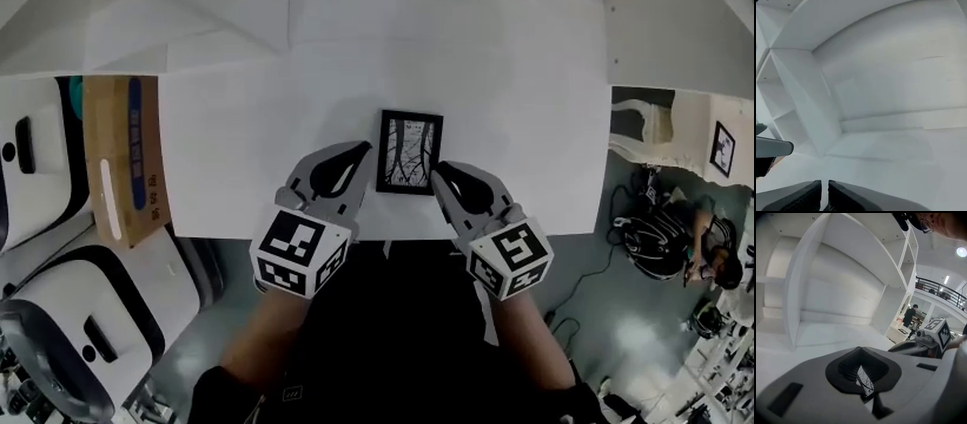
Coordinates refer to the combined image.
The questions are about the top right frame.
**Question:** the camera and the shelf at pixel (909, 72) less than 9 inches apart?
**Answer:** no

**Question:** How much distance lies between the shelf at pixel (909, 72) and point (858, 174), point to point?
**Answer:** 16.3 inches

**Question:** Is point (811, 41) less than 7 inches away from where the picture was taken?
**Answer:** no

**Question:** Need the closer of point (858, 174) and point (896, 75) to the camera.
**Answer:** point (858, 174)

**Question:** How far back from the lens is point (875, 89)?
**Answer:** 18.4 inches

